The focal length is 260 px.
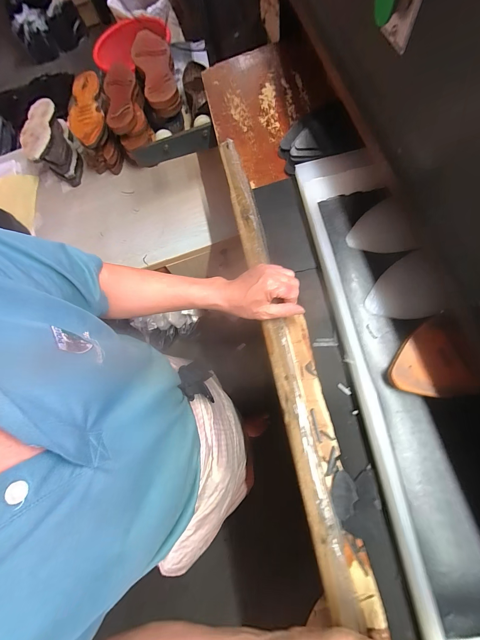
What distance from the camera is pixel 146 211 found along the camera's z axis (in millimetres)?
811

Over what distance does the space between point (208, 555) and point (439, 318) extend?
0.69m

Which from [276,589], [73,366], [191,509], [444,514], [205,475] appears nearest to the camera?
[73,366]

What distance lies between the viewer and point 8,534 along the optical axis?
0.15 meters

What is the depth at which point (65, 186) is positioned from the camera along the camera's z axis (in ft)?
2.94

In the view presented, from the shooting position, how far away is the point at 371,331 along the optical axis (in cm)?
37.1

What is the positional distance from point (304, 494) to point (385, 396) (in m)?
0.17

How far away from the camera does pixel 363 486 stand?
0.36 meters

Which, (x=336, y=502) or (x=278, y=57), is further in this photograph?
(x=278, y=57)

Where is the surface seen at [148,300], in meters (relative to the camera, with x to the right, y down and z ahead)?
(-0.142, -0.031, 0.406)

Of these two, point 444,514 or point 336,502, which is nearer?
point 444,514

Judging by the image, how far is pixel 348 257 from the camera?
41.0 cm

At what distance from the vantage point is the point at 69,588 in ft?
0.60

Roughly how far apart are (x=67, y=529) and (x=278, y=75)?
0.84 metres

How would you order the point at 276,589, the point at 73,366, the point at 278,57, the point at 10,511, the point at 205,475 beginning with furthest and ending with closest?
the point at 278,57, the point at 276,589, the point at 205,475, the point at 73,366, the point at 10,511

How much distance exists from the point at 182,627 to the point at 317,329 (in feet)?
1.35

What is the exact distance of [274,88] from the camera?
1.927 ft

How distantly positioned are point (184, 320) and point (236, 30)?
3.974 ft

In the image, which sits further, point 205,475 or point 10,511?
point 205,475

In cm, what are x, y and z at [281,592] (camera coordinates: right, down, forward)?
(8.3, 55.1, 53.0)

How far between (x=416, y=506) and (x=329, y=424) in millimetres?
128

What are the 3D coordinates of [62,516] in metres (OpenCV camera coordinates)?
(-0.122, 0.136, 0.181)

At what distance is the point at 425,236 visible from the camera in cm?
36.8
